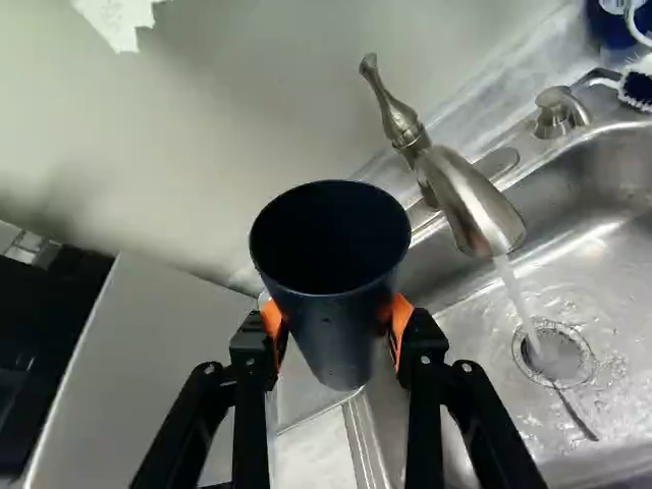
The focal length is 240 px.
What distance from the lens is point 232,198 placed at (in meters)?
0.474

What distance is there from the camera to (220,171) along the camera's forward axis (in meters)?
0.431

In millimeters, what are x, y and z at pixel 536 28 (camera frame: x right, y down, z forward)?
(315, -355, 366)

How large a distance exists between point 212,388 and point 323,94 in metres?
0.411

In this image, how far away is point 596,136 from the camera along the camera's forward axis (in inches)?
13.36

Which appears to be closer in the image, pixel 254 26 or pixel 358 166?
pixel 254 26

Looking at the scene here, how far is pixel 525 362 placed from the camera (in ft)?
1.404

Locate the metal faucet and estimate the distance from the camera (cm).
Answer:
(465, 199), 20.0 cm

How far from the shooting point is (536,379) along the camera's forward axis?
0.408 metres

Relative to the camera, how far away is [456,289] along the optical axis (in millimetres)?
532

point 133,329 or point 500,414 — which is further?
point 133,329

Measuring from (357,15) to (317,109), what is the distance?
0.126 meters

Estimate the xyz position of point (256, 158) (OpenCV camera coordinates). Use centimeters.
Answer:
(-13.9, -16.8, 42.8)

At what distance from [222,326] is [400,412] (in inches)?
14.43

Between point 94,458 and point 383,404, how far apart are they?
0.359m

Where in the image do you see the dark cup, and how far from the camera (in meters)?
(330, 270), 0.179 meters

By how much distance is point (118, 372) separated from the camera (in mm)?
327

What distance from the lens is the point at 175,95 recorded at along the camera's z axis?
0.337 metres

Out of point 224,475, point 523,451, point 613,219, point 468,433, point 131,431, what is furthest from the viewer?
point 613,219
